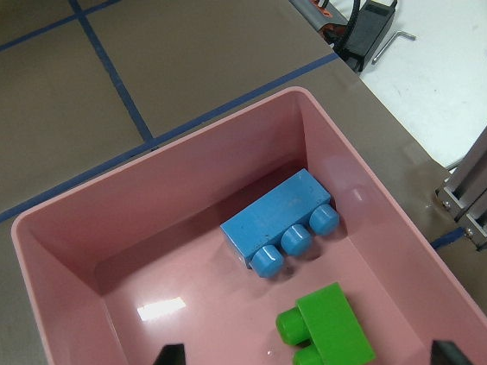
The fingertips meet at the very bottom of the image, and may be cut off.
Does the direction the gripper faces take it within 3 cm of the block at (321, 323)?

No

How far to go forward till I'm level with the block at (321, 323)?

Roughly 0.142 m.

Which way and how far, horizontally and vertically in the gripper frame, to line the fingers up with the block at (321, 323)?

Right: 0.022 m and down: 0.047 m.

